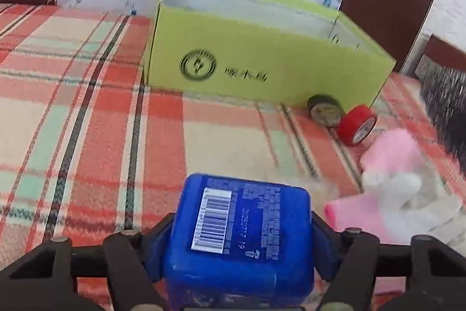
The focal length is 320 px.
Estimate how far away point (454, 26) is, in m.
0.614
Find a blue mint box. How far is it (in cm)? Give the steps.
Position in the image: (240, 242)
Edge pixels: (169, 241), (312, 238)
Size in pixels = √((312 - 169)² + (241 - 238)²) = 143 px
Actual size ≈ 5.5 cm
Depth = focal length × actual size / size in pixels = 320 × 5.5 / 143 = 12.3 cm
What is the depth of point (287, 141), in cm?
30.8
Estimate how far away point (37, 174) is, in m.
0.191
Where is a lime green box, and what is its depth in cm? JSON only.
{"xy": [223, 36], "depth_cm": 28.8}
